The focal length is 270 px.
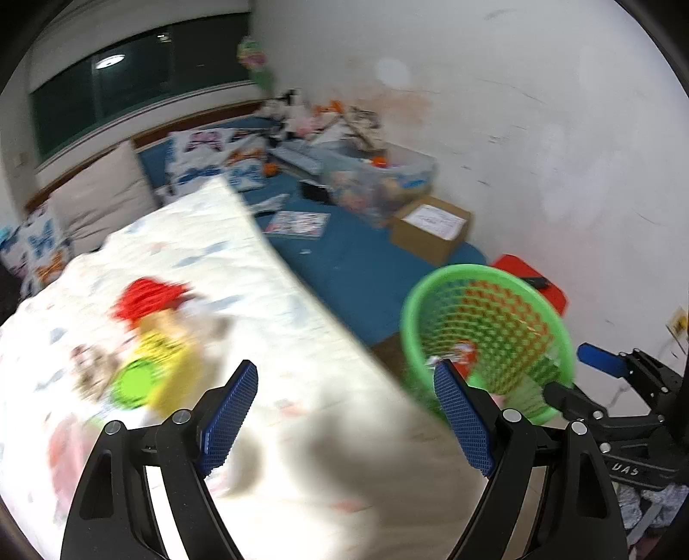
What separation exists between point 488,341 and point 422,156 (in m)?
0.785

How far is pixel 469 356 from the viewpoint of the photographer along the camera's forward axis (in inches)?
16.82

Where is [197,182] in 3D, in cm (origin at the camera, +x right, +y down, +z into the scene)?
(-77.5, -58.3, 116.2)

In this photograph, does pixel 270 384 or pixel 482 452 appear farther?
pixel 270 384

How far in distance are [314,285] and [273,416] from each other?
558mm

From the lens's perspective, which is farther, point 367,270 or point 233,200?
point 367,270

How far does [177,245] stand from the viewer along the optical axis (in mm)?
364

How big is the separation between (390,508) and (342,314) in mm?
540

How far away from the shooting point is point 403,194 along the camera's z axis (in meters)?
0.875

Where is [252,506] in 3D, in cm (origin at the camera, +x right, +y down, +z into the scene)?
(-6.8, 15.9, 14.2)

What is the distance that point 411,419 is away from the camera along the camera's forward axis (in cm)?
19.7

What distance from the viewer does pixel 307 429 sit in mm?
191

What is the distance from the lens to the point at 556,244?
638 millimetres

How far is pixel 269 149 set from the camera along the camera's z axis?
136.4 cm

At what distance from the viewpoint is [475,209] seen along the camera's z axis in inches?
33.61

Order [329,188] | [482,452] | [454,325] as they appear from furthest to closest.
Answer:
1. [329,188]
2. [454,325]
3. [482,452]

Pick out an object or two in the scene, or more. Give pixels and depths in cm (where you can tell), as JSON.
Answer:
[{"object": "red mesh wad", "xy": [147, 297]}, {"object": "basket", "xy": [474, 272], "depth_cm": 38.9}, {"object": "white quilt", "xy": [280, 302], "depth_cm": 28.4}, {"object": "blurred yellow-green packet", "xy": [159, 375], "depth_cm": 15.6}]

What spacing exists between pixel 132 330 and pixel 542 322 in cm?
58.6
